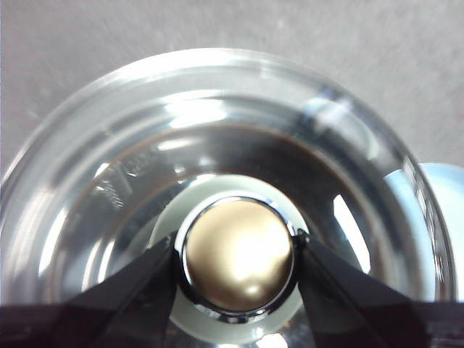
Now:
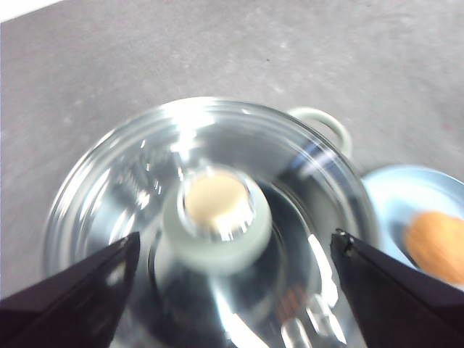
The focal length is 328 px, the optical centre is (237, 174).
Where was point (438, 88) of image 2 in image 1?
[449, 73]
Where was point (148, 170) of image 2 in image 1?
[132, 174]
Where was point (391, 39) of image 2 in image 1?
[398, 18]
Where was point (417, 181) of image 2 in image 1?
[432, 177]
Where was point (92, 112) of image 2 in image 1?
[62, 102]
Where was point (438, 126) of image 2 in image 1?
[452, 115]
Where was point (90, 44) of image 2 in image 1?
[58, 21]
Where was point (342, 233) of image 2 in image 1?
on the gripper
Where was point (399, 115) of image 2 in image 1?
[410, 103]
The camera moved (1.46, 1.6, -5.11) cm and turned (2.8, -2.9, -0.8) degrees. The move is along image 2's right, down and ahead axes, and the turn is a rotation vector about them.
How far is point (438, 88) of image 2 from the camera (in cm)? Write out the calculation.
Same point in image 1: (449, 73)
Lens distortion: small
Corrected for the turn = (449, 73) rotated by (-2.8, 2.9, 0.8) degrees = (472, 90)
Parallax in x = 472 - 438 = 34 px
Pixels from centre = 472 - 237 = 235 px
Depth = (focal length * move right - pixels from centre * move ahead) / parallax = (328 * 1.46 - 235 * (-5.11)) / 34 = (478.88 - (-1200.85)) / 34 = 1679.73 / 34 = 49.4 cm
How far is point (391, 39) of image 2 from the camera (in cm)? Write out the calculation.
Same point in image 1: (398, 18)
Lens distortion: small
Corrected for the turn = (398, 18) rotated by (-2.8, 2.9, 0.8) degrees = (417, 36)
Parallax in x = 417 - 391 = 26 px
Pixels from centre = 417 - 237 = 180 px
Depth = (focal length * move right - pixels from centre * move ahead) / parallax = (328 * 1.46 - 180 * (-5.11)) / 26 = (478.88 - (-919.8)) / 26 = 1398.68 / 26 = 53.8 cm
